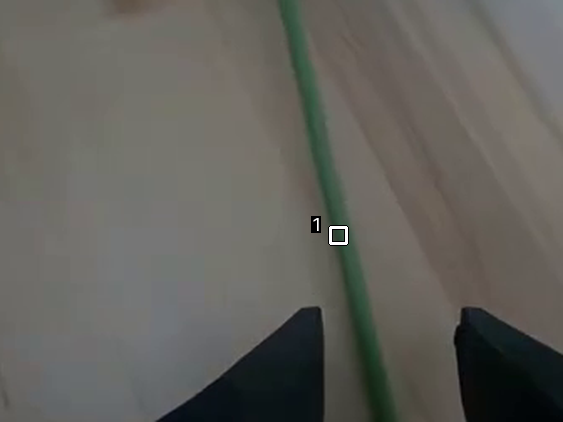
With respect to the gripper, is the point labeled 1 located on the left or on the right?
left
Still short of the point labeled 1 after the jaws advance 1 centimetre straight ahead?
yes
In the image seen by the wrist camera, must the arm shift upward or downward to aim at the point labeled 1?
up
